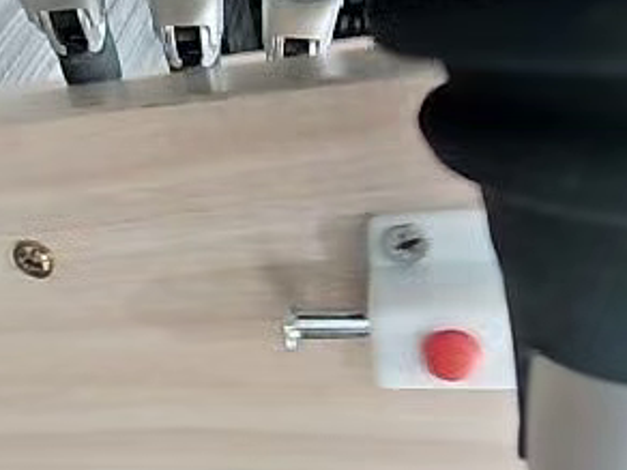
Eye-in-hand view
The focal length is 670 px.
Q: How far is the point at 59,39 from the point at 625,449? Give it in cm. Format: JSON
A: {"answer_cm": 14.7}
Q: Which is farther away in this picture, the point at 503,468 or the point at 555,322? Format: JSON
A: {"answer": "point at 503,468"}
Q: Need depth of the point at 625,54 from the camera. Give it in cm. Format: JSON
A: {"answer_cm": 5.4}
Q: Find the distance between the point at 537,269 and the camera. Give it in cm. Format: JSON
A: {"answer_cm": 6.9}
Q: distance from camera to the point at 625,449? Give it in cm. Format: JSON
A: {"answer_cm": 7.3}
Q: Estimate how far from the lens the point at 59,39 is. Give it in cm. Format: JSON
A: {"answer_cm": 16.3}
Q: What's the range from the camera to the point at 546,277? Give it in cm. Format: JSON
A: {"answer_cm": 6.9}
